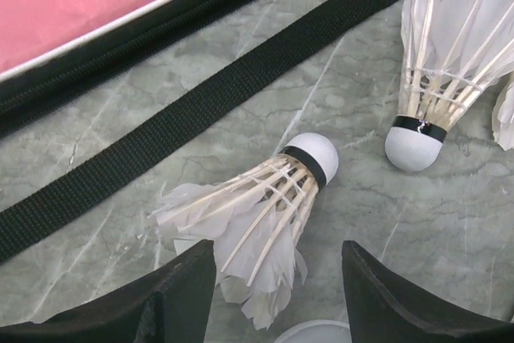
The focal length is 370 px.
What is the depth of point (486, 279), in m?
0.21
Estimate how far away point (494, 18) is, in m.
0.15
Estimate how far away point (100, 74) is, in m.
0.17
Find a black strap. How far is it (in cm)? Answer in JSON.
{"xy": [73, 194], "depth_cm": 16.5}
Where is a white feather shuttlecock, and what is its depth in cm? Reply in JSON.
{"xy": [248, 212], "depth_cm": 13.3}
